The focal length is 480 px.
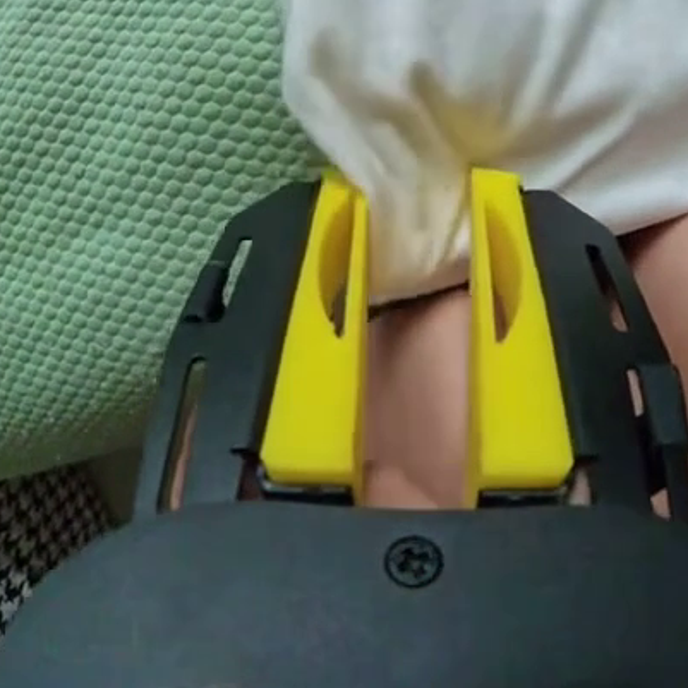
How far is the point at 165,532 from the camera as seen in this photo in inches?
2.41

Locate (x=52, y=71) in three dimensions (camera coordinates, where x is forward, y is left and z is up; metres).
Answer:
(0.158, 0.126, 0.100)

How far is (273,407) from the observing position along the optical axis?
0.08 meters

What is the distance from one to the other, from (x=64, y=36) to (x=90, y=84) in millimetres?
26

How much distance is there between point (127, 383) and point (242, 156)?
11.3 centimetres

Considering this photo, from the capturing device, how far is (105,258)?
0.18 meters

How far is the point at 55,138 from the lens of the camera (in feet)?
0.55

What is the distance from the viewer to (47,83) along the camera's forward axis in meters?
0.16

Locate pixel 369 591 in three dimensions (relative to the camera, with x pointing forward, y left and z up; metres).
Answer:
(0.055, -0.002, -0.030)

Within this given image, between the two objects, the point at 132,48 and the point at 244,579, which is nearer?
the point at 244,579

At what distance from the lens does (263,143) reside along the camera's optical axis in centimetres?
16.3

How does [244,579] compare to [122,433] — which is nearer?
[244,579]

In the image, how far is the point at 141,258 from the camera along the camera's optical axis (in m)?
0.18

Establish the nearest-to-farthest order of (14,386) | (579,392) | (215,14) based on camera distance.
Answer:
(579,392), (215,14), (14,386)

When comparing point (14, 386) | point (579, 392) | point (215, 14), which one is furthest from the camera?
point (14, 386)

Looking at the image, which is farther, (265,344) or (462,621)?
(265,344)

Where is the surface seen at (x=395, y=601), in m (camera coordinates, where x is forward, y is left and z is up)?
(0.054, -0.005, -0.031)

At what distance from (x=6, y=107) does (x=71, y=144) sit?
0.128 ft

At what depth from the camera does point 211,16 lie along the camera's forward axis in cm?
14.8

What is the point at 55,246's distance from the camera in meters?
0.18

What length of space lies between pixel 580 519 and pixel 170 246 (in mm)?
168

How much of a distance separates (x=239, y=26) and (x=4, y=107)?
112mm

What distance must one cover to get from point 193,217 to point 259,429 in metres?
0.12
